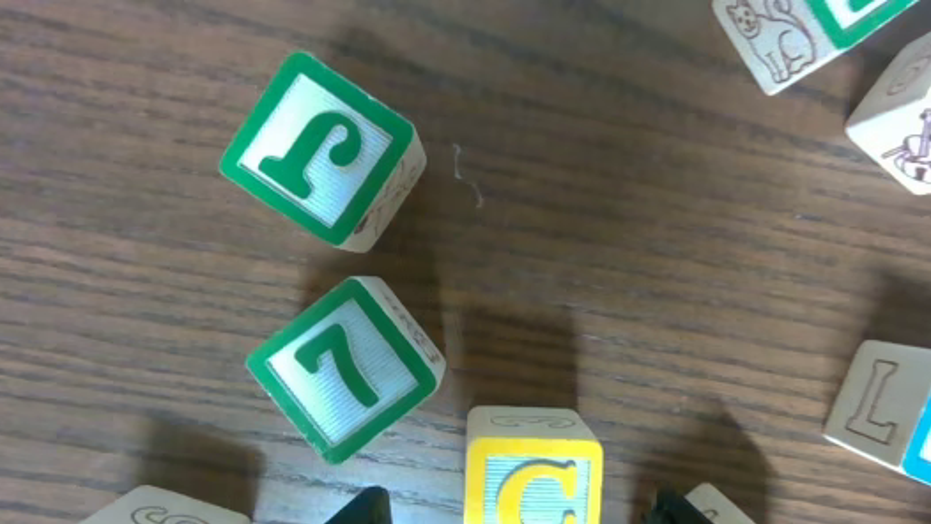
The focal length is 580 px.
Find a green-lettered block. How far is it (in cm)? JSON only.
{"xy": [326, 158], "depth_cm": 11.6}
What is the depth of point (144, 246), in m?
0.143
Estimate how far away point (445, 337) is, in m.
0.150
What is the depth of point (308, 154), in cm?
11.6
